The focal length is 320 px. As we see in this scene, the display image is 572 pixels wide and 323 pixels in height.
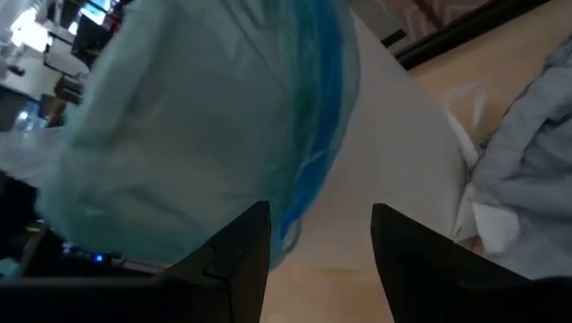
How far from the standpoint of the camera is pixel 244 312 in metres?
0.070

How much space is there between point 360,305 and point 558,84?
0.252 meters

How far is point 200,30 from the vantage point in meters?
0.119

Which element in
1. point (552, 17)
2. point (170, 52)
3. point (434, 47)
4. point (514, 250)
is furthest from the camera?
point (434, 47)

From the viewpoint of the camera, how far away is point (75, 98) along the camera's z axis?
2361mm

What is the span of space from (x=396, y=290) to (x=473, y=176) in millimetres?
193

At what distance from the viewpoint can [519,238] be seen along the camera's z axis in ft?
0.635

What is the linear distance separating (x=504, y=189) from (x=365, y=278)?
17.0 cm

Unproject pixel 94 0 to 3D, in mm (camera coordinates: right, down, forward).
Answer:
(-2072, -1740, 3373)

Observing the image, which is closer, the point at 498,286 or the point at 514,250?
the point at 498,286

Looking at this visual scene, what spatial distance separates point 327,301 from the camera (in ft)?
1.165

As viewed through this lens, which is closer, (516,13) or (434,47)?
(516,13)

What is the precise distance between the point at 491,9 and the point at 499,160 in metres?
0.196

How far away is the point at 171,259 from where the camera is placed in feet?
0.481

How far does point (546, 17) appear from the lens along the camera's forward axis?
290 mm

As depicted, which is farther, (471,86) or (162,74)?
(471,86)

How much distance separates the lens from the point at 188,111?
0.127 meters

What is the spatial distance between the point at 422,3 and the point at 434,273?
1.073 m

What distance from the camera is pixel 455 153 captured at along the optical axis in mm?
246

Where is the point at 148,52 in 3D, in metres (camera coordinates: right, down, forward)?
(-0.049, -0.039, 0.112)

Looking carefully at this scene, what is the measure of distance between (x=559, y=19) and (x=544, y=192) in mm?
186

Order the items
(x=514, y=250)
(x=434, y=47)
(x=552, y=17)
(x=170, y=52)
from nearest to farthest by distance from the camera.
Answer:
1. (x=170, y=52)
2. (x=514, y=250)
3. (x=552, y=17)
4. (x=434, y=47)

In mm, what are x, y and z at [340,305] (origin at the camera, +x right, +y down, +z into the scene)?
(59, 156, 339)
